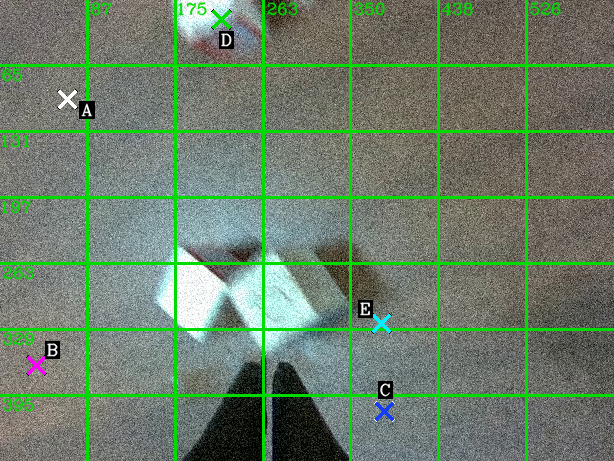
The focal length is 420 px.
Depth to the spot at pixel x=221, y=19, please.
Approximately 7.0 inches.

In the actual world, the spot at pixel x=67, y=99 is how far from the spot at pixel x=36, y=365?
It comes to 7.8 inches.

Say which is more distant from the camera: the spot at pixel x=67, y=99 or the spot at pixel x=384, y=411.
The spot at pixel x=67, y=99, it's more distant.

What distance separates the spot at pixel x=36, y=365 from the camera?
11.5 inches.

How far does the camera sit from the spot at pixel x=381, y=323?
6.6 inches, roughly.

